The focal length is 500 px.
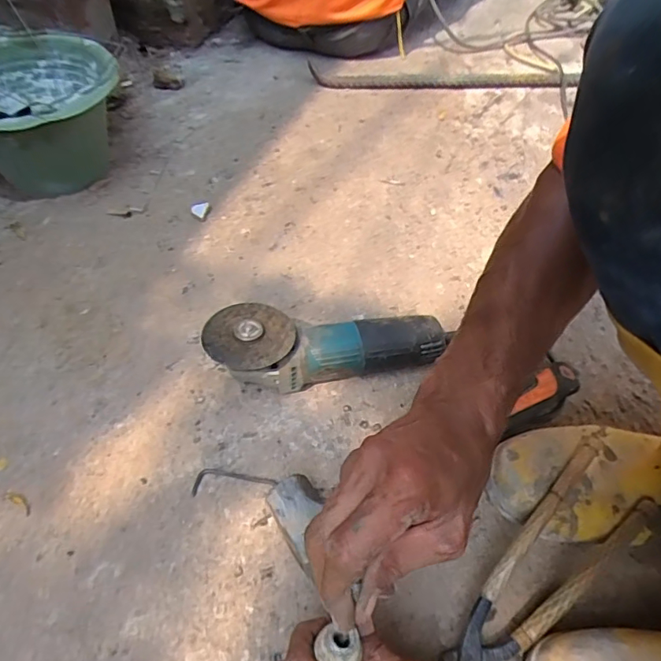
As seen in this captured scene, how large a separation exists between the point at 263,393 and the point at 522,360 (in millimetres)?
318

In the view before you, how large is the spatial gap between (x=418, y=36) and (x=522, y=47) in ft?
0.887

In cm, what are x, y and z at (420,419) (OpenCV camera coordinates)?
(5.6, 5.6, 31.4)

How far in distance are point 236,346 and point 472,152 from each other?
66.5cm

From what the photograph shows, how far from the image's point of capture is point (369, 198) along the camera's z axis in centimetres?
82.1

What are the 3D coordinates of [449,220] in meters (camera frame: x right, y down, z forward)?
(0.189, -0.174, 0.796)

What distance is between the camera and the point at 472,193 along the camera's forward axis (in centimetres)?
84.5

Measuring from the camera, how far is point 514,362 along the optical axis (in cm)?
33.4

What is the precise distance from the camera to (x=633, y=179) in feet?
0.624

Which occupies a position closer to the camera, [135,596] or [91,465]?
[135,596]

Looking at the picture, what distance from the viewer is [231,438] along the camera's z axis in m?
0.534

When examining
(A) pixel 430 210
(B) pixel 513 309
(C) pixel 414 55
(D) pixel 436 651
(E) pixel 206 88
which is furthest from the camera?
(C) pixel 414 55

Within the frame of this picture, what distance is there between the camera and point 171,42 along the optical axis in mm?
1154

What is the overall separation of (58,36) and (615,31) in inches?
34.86

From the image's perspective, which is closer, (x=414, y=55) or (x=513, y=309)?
(x=513, y=309)

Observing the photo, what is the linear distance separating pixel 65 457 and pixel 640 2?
0.571m

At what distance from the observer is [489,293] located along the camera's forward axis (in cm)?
36.9

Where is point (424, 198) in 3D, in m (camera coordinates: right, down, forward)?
(0.156, -0.219, 0.833)

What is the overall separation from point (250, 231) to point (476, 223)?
35.4 centimetres

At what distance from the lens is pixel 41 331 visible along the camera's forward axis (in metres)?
0.627

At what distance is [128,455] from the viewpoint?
51.8cm

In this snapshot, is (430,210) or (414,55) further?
(414,55)

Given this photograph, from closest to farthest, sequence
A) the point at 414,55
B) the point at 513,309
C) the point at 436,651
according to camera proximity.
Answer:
the point at 513,309 → the point at 436,651 → the point at 414,55
